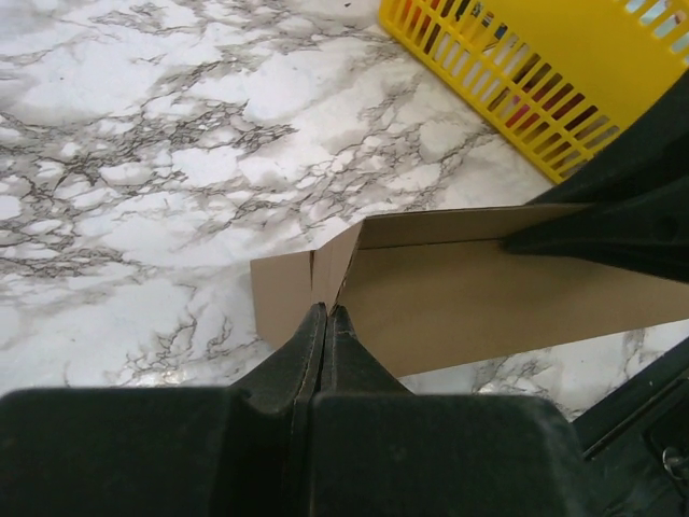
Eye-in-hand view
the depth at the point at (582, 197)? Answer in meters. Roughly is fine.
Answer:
The point at (582, 197) sits about 0.17m away.
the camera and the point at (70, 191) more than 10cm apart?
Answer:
yes
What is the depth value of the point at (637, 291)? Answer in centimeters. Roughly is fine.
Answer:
Somewhere near 25cm.
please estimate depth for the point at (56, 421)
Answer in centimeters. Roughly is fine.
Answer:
It's roughly 3cm from the lens.
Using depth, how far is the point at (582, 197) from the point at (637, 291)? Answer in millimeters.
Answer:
Best guess: 129mm.
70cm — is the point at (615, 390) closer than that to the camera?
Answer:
yes
